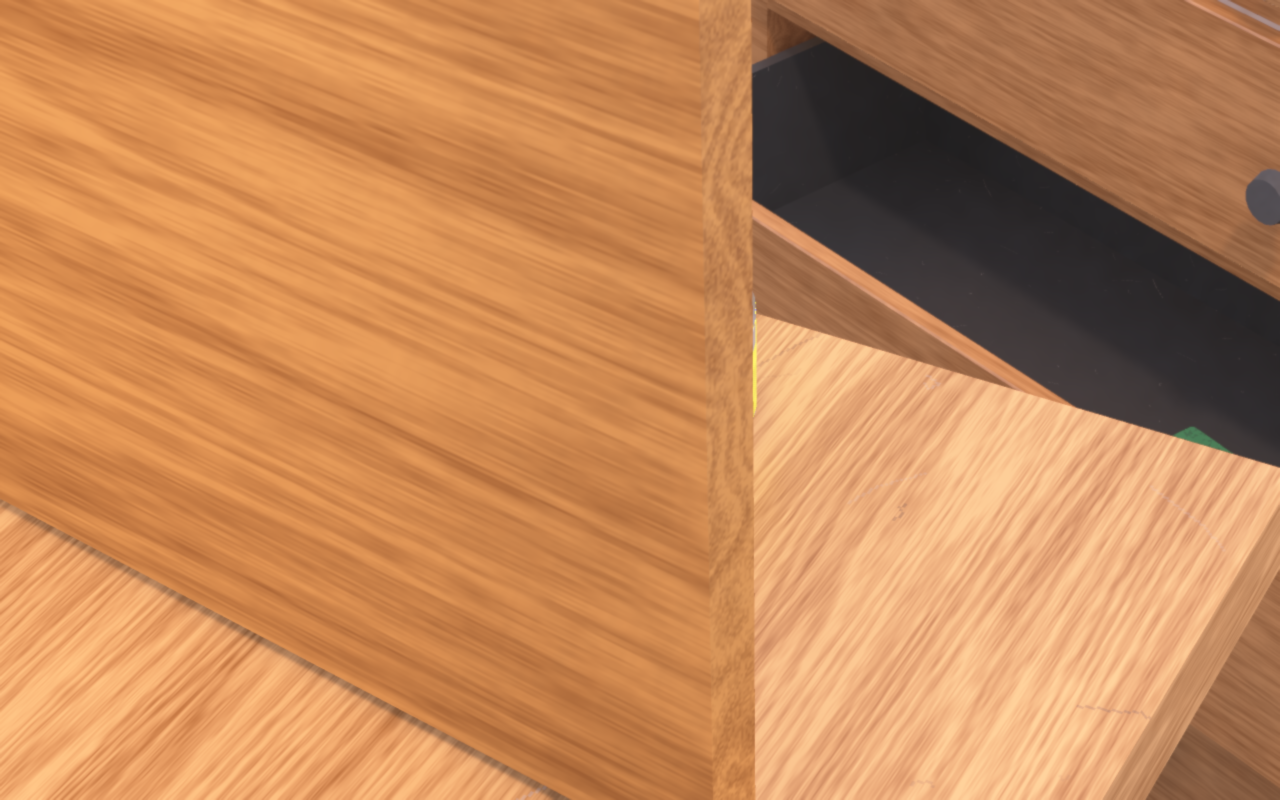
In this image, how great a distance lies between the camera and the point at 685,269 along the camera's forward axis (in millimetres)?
475

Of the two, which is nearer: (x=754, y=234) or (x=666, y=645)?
(x=666, y=645)

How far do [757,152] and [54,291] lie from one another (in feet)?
3.842

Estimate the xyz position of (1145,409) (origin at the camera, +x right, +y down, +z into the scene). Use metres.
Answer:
(0.285, 0.005, 1.608)

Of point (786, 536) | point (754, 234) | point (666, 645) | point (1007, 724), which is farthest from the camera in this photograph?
point (754, 234)

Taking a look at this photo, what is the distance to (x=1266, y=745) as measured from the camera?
1363mm

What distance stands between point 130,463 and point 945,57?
102.5 cm

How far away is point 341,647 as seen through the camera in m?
0.601

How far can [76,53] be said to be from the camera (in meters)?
0.552

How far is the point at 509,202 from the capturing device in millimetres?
495

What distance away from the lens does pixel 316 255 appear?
1.762ft

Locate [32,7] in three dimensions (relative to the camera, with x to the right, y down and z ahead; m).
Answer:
(-0.118, -0.076, 0.553)

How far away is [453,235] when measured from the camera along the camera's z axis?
1.669 ft

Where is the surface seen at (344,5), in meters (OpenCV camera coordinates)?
(-0.051, -0.069, 0.495)

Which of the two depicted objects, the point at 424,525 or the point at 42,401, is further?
the point at 42,401

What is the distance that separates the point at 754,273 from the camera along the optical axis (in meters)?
1.560

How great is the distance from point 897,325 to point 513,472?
952 millimetres

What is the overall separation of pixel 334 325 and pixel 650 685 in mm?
91

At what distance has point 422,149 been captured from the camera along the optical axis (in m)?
0.502

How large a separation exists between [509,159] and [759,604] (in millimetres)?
170

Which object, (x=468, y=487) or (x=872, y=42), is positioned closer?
(x=468, y=487)

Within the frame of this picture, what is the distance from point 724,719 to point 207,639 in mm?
140

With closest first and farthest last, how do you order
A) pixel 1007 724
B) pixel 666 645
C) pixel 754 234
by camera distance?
pixel 666 645 < pixel 1007 724 < pixel 754 234
